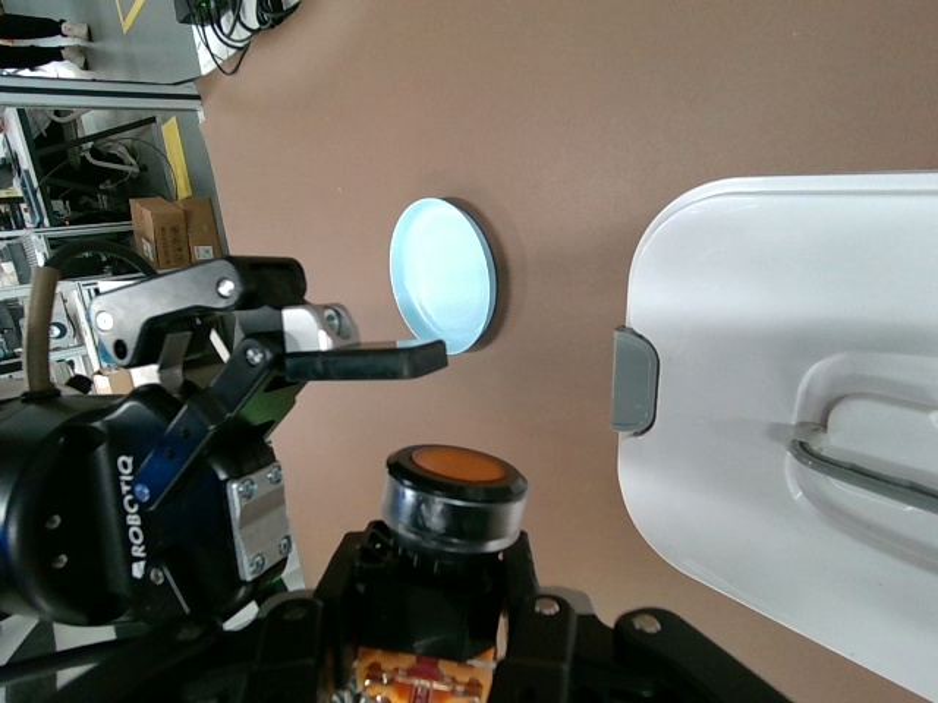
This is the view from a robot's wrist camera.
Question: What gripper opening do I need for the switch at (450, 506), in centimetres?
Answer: ~3.3 centimetres

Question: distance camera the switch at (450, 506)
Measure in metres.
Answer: ~0.125 metres

